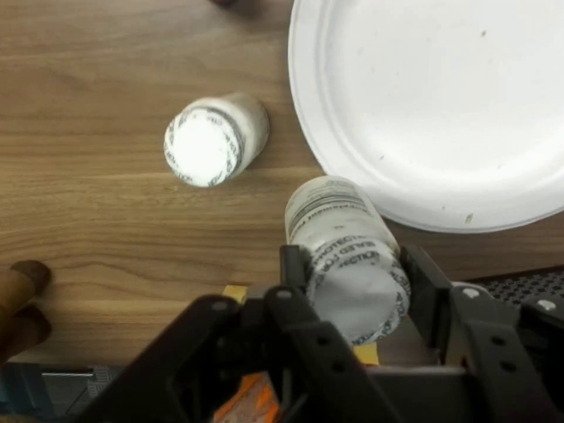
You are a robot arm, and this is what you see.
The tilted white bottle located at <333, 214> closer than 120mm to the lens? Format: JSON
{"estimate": false}

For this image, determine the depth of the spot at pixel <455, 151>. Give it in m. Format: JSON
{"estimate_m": 0.281}

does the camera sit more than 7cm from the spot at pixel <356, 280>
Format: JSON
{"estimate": true}

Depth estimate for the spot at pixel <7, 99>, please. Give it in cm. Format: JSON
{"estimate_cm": 31.3}

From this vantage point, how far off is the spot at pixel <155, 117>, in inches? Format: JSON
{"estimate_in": 11.9}

